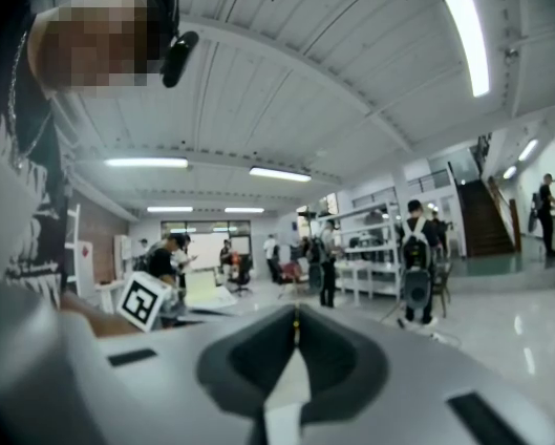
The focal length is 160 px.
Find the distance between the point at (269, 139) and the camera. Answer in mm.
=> Approximately 2329 mm.
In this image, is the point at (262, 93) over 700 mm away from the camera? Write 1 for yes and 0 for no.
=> 1
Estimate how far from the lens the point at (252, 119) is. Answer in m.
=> That's 1.889 m.
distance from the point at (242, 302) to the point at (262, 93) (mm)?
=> Estimated: 4056 mm.
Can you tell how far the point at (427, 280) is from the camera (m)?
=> The point at (427, 280) sits about 1.176 m away.
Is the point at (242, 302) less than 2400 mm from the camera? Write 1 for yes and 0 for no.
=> 0
